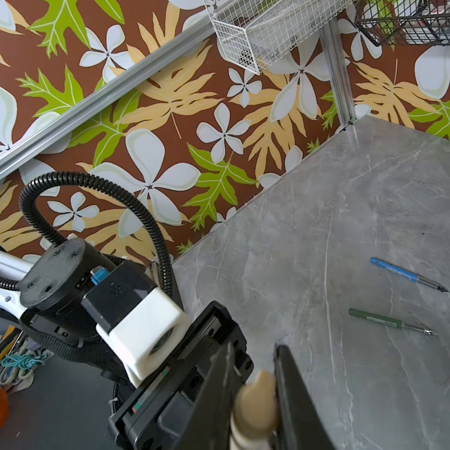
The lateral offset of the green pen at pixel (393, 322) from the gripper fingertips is 22.1 cm to the right.
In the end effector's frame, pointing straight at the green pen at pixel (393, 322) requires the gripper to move down.
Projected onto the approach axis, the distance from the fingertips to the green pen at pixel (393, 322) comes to 24.4 cm.
